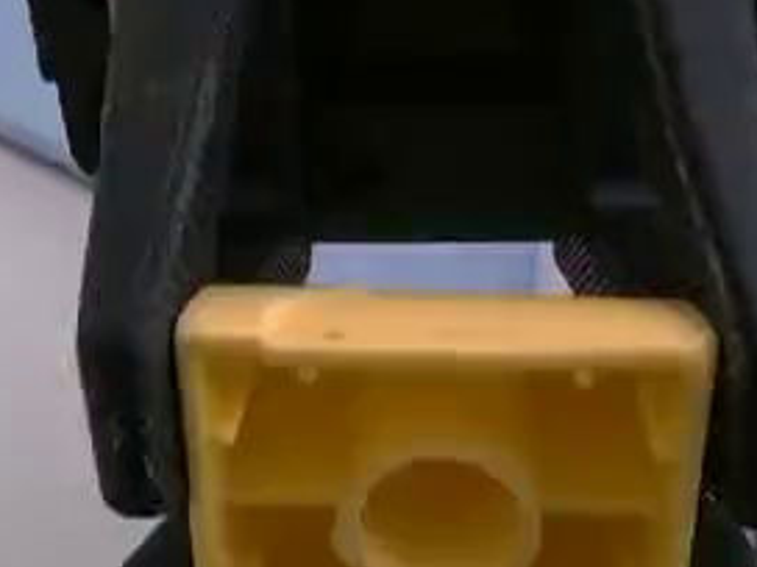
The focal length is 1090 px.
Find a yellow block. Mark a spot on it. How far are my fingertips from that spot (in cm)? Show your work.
Where the fingertips would meet: at (441, 526), depth ~ 9.5 cm
Yellow block: at (446, 432), depth ~ 6.5 cm
Ahead = object depth - fingertip depth = 6.5 - 9.5 = -3.0 cm
Right of the fingertips ~ 0.0 cm
Down from the fingertips ~ -1.6 cm
Total distance = sqrt(ahead**2 + right**2 + down**2) = sqrt((-3.0)**2 + 0.0**2 + (-1.6)**2) = 3.4 cm
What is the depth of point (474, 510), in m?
0.068
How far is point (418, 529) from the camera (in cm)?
6.9
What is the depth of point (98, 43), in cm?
14.2
